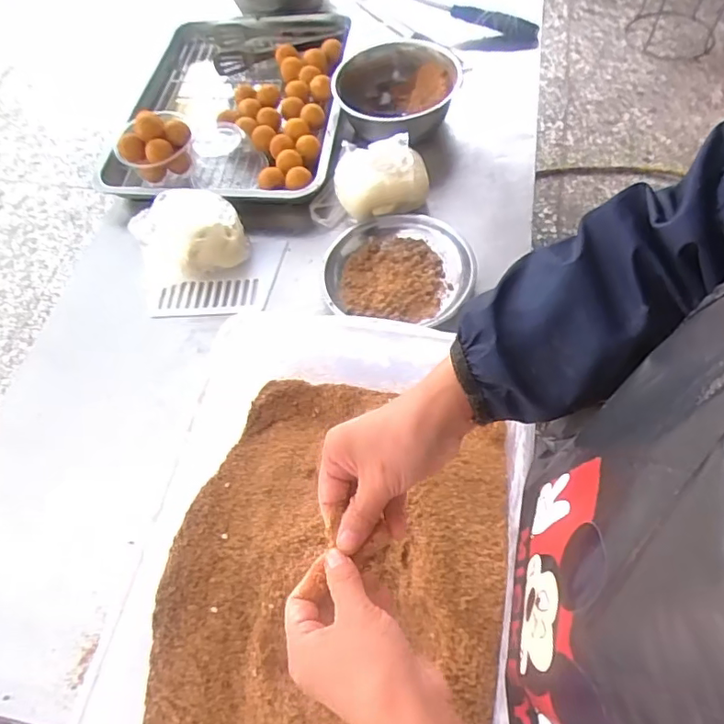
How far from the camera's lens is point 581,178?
1.924 m

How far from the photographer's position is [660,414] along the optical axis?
234 mm

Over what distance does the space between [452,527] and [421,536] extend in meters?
0.026

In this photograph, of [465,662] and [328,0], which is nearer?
[465,662]

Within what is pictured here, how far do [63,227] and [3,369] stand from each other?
0.590 m

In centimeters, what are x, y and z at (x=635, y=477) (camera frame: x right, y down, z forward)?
(11.4, 4.8, 22.7)

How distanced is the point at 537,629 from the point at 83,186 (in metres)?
2.380

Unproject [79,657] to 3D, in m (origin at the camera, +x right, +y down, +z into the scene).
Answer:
(-0.266, 0.278, 0.512)

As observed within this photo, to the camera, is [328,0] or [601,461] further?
[328,0]

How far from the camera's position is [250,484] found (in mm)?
490

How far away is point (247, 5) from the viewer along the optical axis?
96.0cm

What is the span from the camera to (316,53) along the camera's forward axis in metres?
0.901

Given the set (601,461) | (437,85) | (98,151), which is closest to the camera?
(601,461)

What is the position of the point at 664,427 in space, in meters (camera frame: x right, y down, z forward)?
(0.124, 0.027, 0.223)

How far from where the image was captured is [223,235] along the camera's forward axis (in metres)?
0.680

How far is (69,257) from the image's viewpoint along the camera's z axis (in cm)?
195.0

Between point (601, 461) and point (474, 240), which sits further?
point (474, 240)

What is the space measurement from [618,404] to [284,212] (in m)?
0.638

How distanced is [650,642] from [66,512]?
0.581 meters

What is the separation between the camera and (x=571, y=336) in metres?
0.329

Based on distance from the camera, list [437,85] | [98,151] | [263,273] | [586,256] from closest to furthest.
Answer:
[586,256] → [263,273] → [437,85] → [98,151]

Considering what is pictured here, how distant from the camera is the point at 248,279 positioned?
714mm

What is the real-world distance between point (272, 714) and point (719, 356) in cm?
38.0
